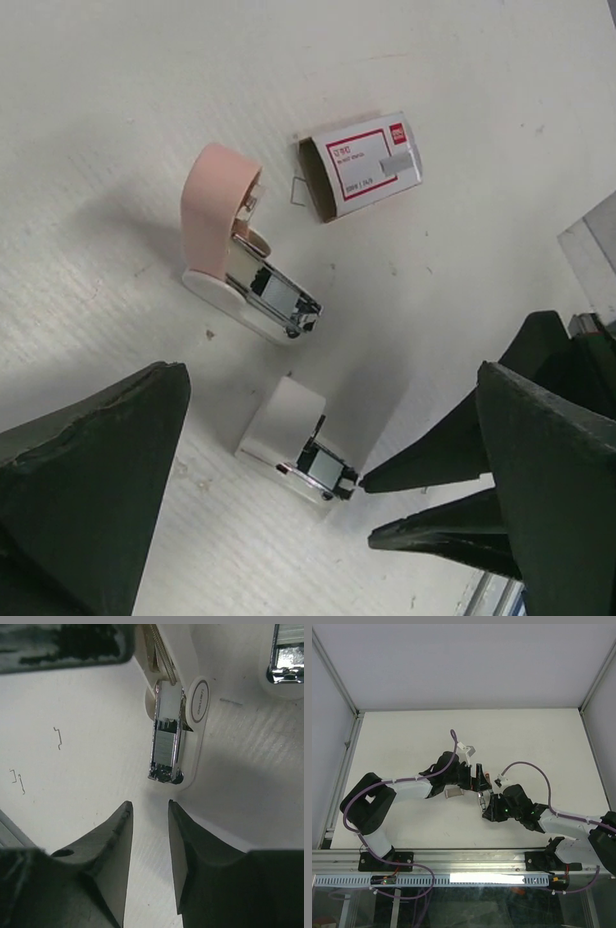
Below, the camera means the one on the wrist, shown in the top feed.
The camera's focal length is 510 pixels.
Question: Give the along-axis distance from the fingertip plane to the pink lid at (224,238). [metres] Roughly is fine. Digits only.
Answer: 0.03

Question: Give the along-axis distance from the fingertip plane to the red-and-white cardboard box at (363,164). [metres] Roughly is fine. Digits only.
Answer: 0.13

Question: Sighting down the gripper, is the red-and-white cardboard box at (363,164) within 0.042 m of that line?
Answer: Yes.

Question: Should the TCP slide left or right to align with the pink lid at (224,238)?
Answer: left

